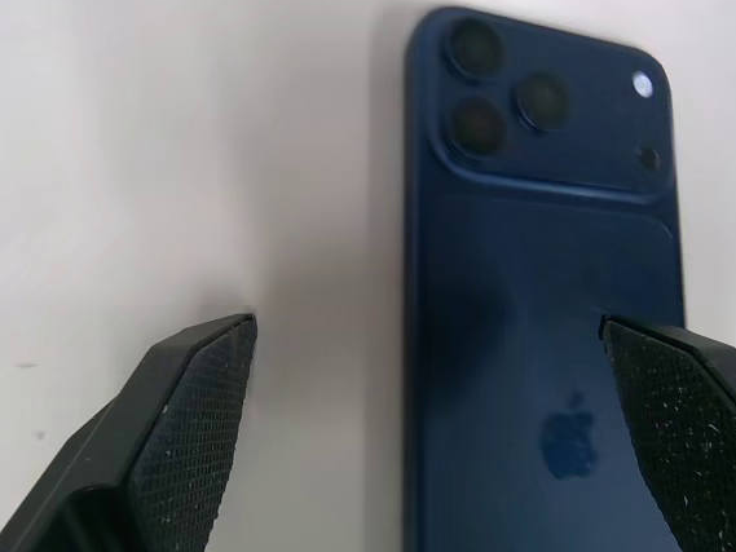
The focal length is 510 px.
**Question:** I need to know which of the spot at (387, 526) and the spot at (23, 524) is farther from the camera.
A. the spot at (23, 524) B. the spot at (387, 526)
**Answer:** B

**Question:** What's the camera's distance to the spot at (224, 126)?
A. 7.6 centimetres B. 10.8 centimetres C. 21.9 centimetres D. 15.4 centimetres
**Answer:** B

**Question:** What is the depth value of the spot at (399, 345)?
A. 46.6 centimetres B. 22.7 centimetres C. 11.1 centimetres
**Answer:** C

